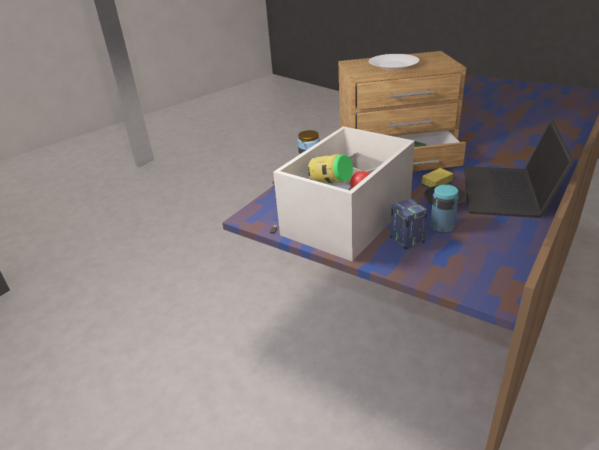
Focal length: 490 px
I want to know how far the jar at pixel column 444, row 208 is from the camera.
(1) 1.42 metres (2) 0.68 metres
1

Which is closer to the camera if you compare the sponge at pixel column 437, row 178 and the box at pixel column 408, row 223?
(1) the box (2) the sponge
1

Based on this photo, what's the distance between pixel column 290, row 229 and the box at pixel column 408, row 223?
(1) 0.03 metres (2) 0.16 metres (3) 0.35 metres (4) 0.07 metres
3

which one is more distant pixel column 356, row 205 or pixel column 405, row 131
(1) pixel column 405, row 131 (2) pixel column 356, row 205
1

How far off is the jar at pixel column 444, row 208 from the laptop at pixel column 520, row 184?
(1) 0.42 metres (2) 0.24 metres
1

